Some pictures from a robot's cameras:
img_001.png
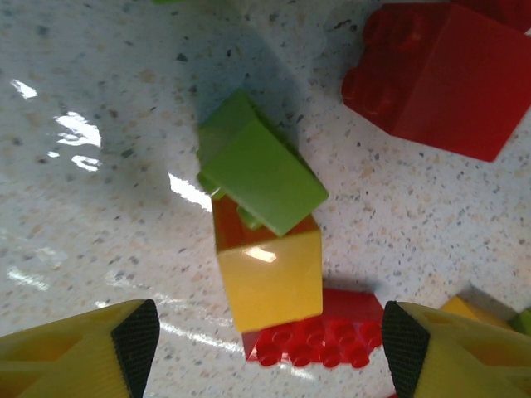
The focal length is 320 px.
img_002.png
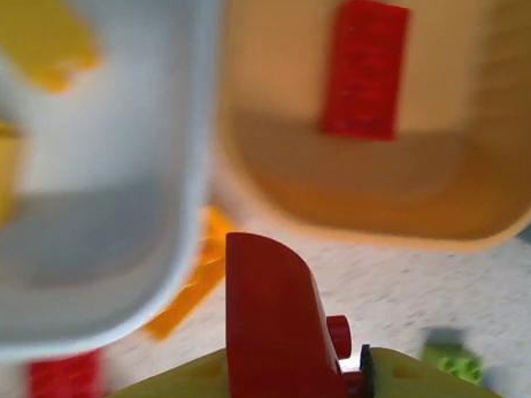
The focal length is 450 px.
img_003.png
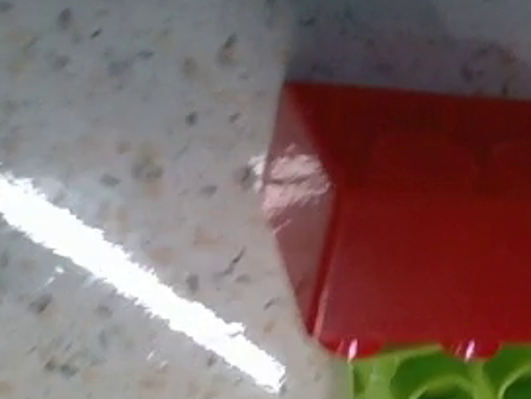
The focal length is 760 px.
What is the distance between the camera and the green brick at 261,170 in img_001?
3.2 in

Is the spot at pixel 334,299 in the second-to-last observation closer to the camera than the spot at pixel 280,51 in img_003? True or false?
false

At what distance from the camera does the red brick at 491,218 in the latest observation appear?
3.2 in

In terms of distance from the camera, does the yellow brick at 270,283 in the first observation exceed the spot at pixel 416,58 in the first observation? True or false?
true

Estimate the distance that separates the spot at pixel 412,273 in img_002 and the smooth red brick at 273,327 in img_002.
8.2 in

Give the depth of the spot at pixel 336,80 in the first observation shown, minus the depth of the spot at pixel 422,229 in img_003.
1.0 in

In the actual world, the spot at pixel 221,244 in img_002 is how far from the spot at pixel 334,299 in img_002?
3.2 in

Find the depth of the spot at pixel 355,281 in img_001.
6.2 in

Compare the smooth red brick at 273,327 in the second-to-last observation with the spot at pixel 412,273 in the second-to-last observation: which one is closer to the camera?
the smooth red brick at 273,327 in the second-to-last observation

